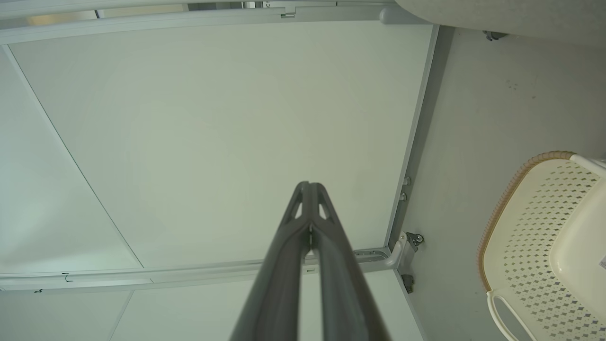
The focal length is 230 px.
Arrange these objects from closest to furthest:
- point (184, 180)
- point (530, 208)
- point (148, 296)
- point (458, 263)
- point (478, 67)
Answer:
1. point (530, 208)
2. point (478, 67)
3. point (458, 263)
4. point (184, 180)
5. point (148, 296)

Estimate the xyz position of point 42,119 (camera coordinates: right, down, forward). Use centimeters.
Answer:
(-80.7, -15.8, 68.2)

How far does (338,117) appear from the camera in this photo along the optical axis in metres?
0.762

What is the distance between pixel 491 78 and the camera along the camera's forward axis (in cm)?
54.9

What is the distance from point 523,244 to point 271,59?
2.338ft

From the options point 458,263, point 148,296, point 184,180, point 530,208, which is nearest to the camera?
point 530,208

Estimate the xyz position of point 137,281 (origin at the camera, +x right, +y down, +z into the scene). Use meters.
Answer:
(-0.743, 0.502, 1.023)

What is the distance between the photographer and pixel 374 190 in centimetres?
93.7

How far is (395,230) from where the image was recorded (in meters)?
1.121

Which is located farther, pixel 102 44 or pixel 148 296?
pixel 148 296

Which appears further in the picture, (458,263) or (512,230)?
(458,263)

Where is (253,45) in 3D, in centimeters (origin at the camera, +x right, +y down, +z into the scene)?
(-13.7, -34.3, 63.7)

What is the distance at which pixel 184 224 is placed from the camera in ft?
3.125

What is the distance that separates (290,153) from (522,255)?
2.115 feet

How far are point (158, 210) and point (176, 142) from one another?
0.326 m

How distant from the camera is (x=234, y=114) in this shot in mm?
732

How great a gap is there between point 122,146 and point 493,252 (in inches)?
40.65

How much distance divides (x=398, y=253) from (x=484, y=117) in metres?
0.614

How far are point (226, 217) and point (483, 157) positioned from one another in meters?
0.889

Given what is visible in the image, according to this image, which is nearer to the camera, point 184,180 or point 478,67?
point 478,67

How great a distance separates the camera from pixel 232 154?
2.641ft

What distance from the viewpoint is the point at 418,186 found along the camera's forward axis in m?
0.919

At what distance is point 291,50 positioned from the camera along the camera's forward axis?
25.59 inches
